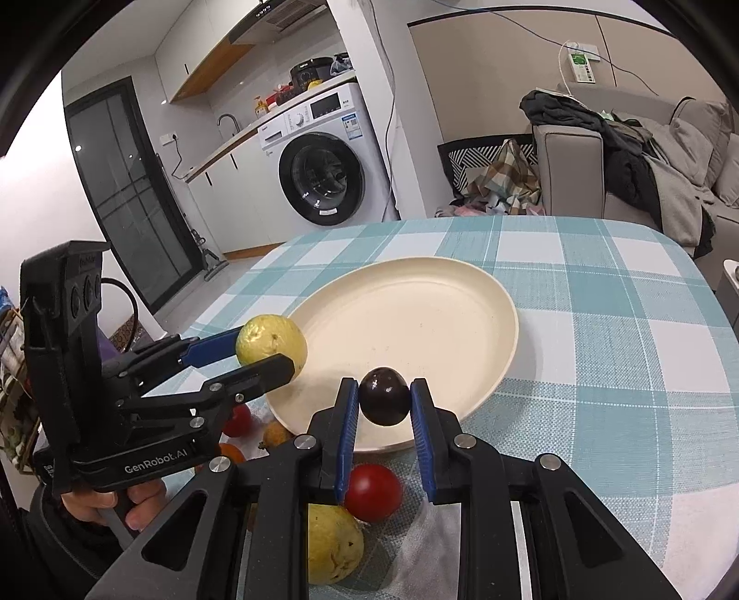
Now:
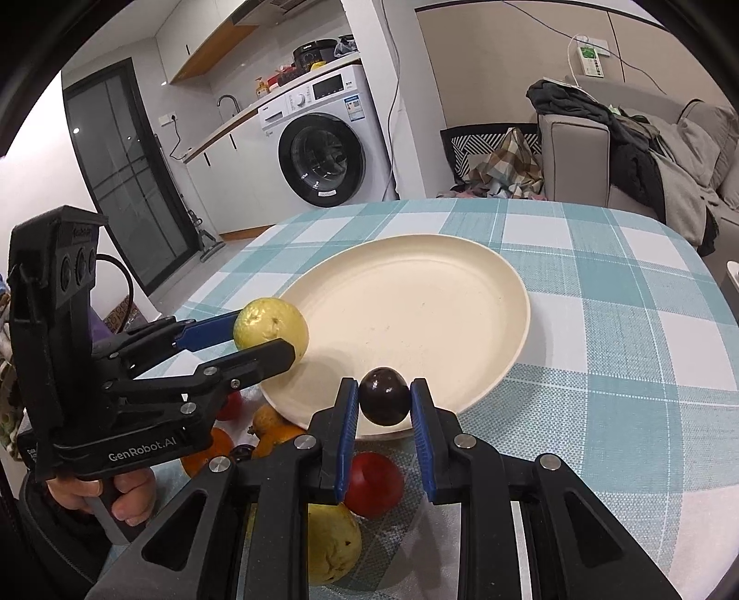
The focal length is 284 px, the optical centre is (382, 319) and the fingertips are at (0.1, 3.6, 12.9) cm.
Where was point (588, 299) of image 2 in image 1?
[578, 313]
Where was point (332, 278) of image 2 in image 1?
[335, 300]
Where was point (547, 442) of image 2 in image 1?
[536, 451]
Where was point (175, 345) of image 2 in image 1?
[181, 362]
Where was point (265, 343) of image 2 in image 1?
[266, 358]
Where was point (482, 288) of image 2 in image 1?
[477, 307]
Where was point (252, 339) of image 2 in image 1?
[254, 354]
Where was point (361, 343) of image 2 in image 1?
[362, 363]
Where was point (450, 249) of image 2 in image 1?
[445, 270]
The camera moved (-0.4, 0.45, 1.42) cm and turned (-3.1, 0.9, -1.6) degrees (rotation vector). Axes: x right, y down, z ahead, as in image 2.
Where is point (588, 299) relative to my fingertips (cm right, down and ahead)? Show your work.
Match in image 1: (578, 313)
Lens distortion: too large to triangulate
Depth by eye: about 17.9 cm
Right of the camera: about 16.1 cm
Down from the camera: about -1.5 cm
From the fingertips = (right, down, depth) - fingertips = (16.1, -1.5, 17.9) - (0.1, 3.6, 12.9) = (16.0, -5.1, 5.0) cm
Is that point where the fingertips would close? no
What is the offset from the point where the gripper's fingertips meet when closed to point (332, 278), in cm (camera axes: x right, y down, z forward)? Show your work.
Match in image 1: (335, 300)
Lens distortion: small
Corrected for the turn = (335, 300) rotated by (3.1, -0.9, 1.6) degrees = (331, 283)
Disparity in y = 283 - 278 = 5 px, too small to triangulate
Depth by eye: about 26.5 cm
Right of the camera: about -4.8 cm
Down from the camera: about -3.9 cm
From the fingertips = (right, down, depth) - fingertips = (-4.8, -3.9, 26.5) - (0.1, 3.6, 12.9) = (-4.9, -7.5, 13.6) cm
Is that point where the fingertips would close? no
